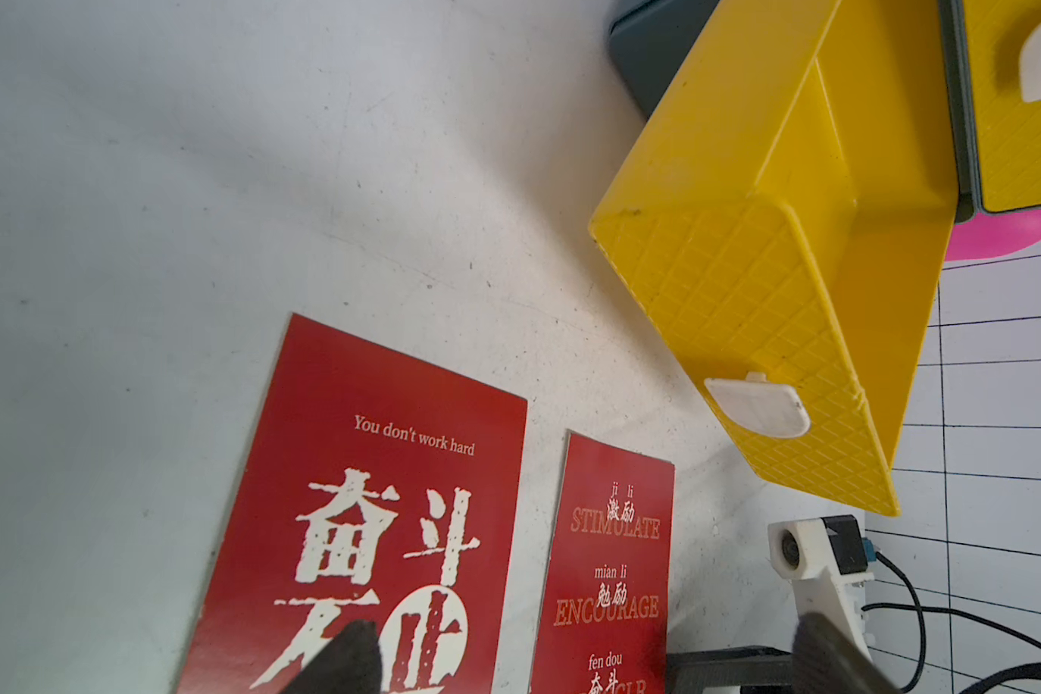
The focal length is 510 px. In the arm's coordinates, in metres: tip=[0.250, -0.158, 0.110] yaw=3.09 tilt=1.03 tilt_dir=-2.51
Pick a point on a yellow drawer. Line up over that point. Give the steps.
Yellow drawer: pixel (752, 267)
Going straight down, the gripper lands at: (331, 551)
Gap right in the image ≈ 0.065 m
Gap up in the image ≈ 0.076 m
Image right, in the arm's axes = (cos(yaw), sin(yaw)) = (cos(3.09), sin(3.09)) = (-0.999, 0.052)
Image up, in the arm's axes = (-sin(yaw), cos(yaw)) = (-0.052, -0.999)
Move = gap right × image right + gap up × image up = 0.065 × (-0.999, 0.052) + 0.076 × (-0.052, -0.999) = (-0.069, -0.073) m
Target = tip + move = (0.250, -0.158) + (-0.069, -0.073) = (0.181, -0.231) m
Distance to move = √((-0.069)² + (-0.073)²) = 0.100 m
Lined up before the move (within 0.02 m)? 0.100 ≥ 0.02, so no
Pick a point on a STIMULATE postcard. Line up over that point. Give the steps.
STIMULATE postcard: pixel (608, 600)
Going straight down, the gripper lands at: (331, 551)
Gap right in the image ≈ 0.142 m
Gap up in the image ≈ -0.051 m
Image right, in the arm's axes = (cos(yaw), sin(yaw)) = (cos(3.09), sin(3.09)) = (-0.999, 0.052)
Image up, in the arm's axes = (-sin(yaw), cos(yaw)) = (-0.052, -0.999)
Move = gap right × image right + gap up × image up = 0.142 × (-0.999, 0.052) + (-0.051) × (-0.052, -0.999) = (-0.139, 0.058) m
Target = tip + move = (0.250, -0.158) + (-0.139, 0.058) = (0.111, -0.100) m
Distance to move = √((-0.139)² + 0.058²) = 0.151 m
Lined up before the move (within 0.02 m)? 0.151 ≥ 0.02, so no
